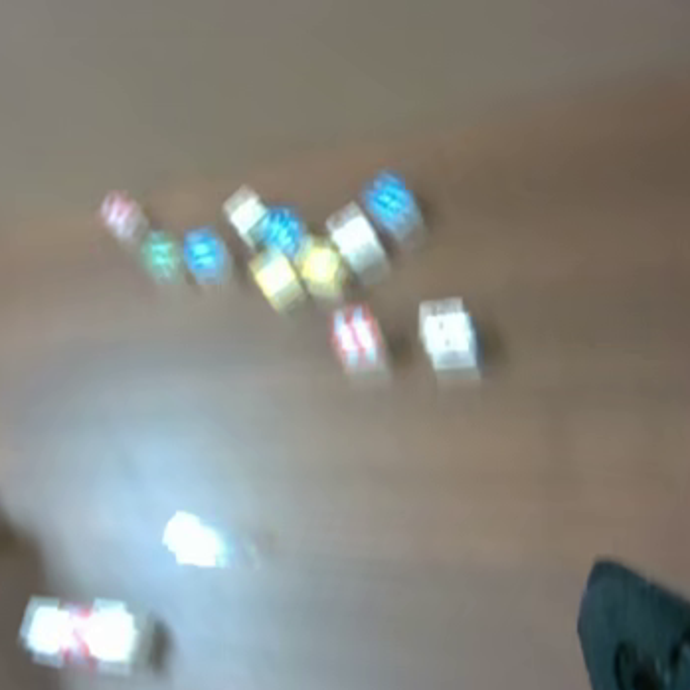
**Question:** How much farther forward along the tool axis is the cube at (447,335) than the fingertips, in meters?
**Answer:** Around 0.339 m to go.

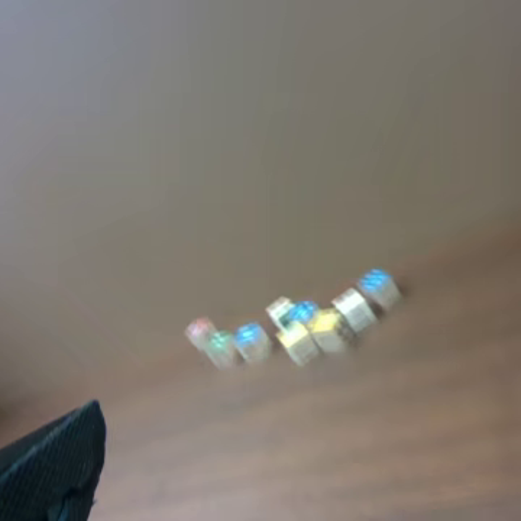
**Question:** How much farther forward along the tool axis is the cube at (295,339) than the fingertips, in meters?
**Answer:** Around 0.367 m to go.

